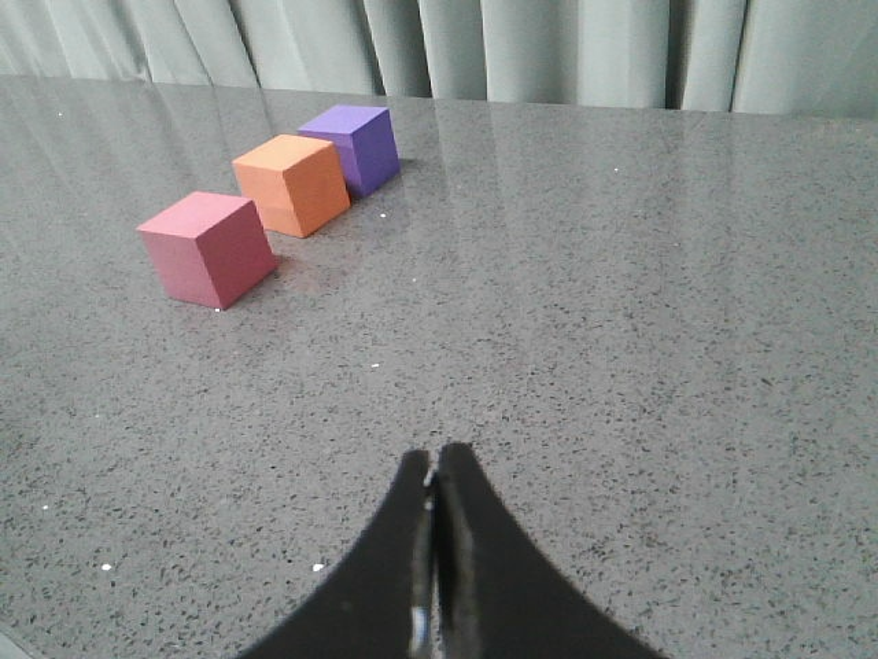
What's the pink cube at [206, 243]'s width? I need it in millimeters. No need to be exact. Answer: 81 millimetres
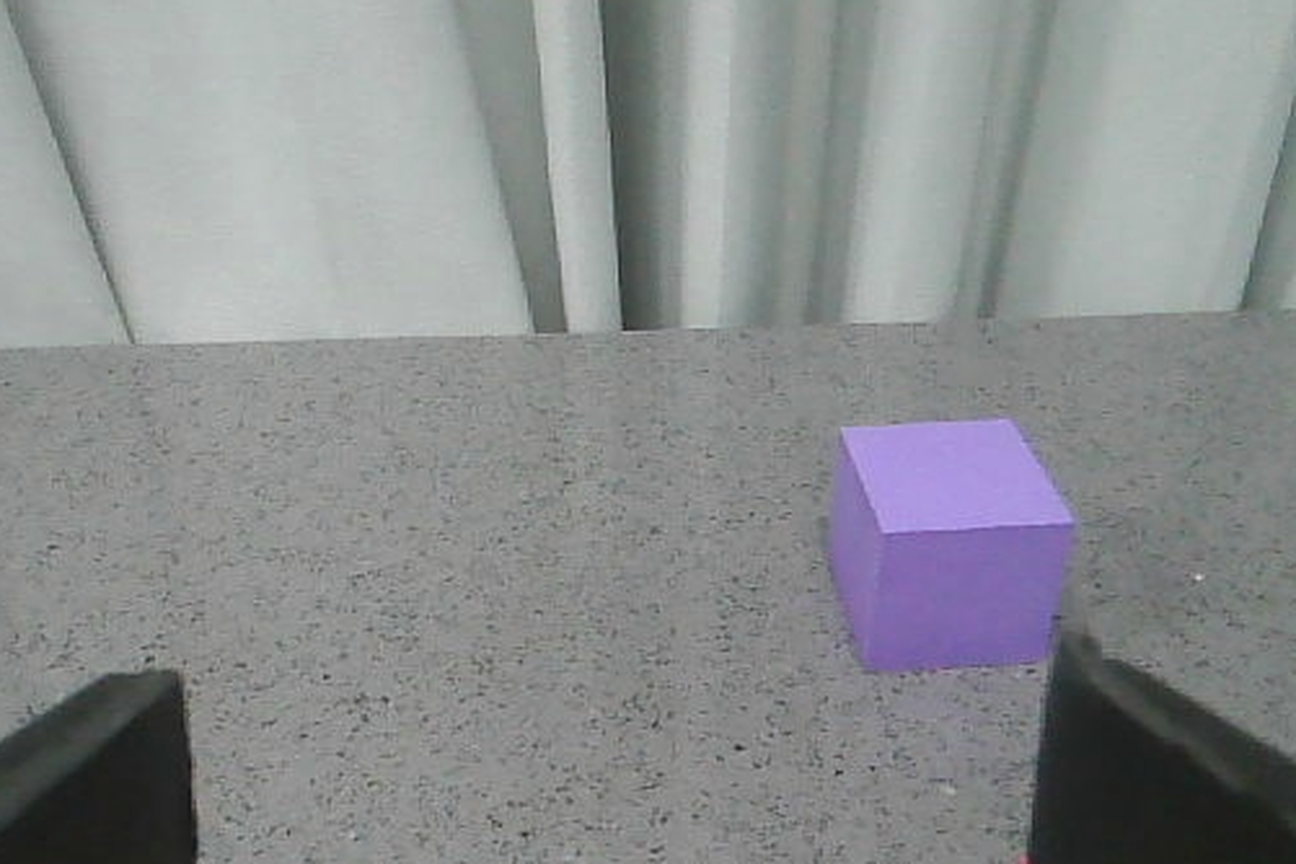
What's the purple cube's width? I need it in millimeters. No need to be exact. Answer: 83 millimetres
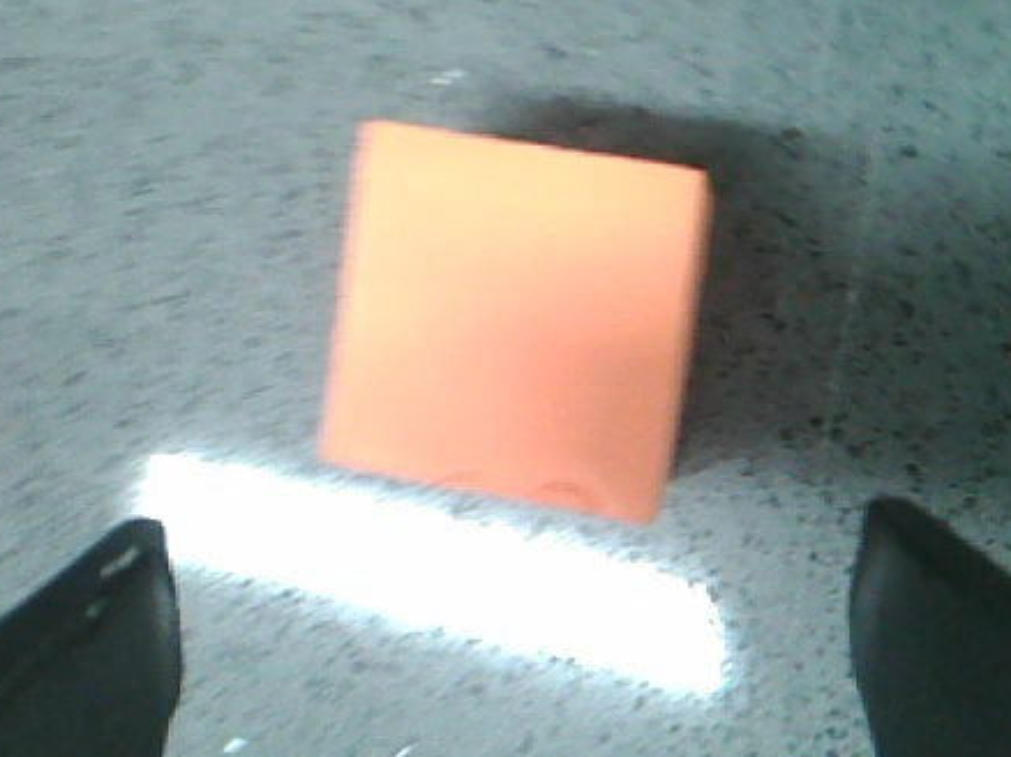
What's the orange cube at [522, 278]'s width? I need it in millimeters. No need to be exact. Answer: 59 millimetres
